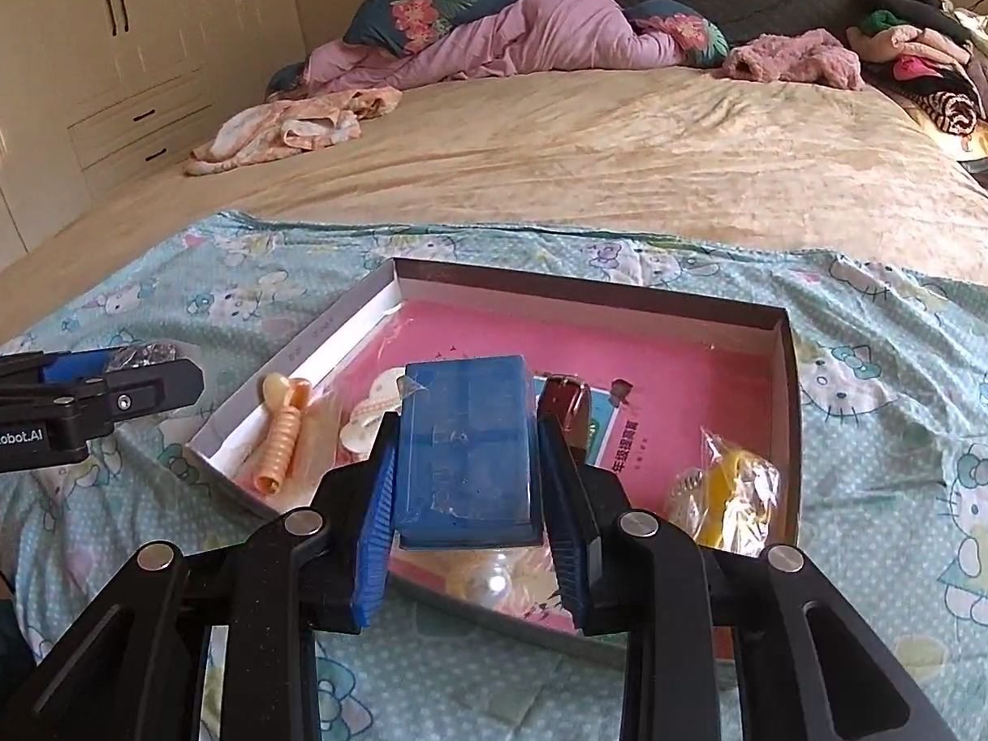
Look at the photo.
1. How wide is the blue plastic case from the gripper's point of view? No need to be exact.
29 mm
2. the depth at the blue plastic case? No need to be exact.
100 mm
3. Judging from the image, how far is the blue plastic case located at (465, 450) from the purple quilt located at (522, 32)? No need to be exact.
1478 mm
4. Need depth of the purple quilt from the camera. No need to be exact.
1310 mm
